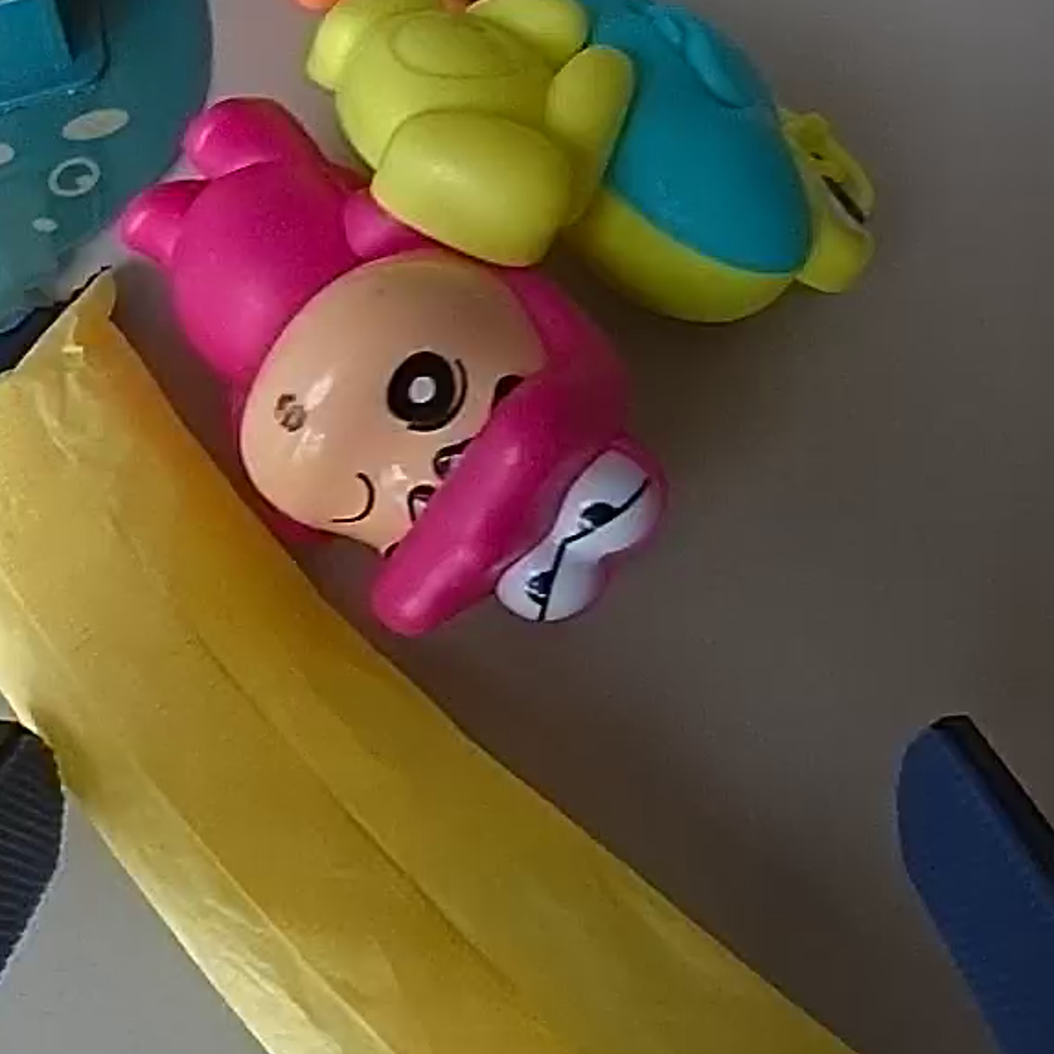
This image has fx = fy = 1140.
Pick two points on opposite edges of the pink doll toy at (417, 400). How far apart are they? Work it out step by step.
Actual size ≈ 6.6 cm
Edges: (186, 154), (596, 591)
Size in the image = √((596 − 186)² + (591 − 154)²) = 599 px
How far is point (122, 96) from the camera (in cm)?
16.1
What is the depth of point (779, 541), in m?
0.139
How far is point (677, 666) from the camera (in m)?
0.131
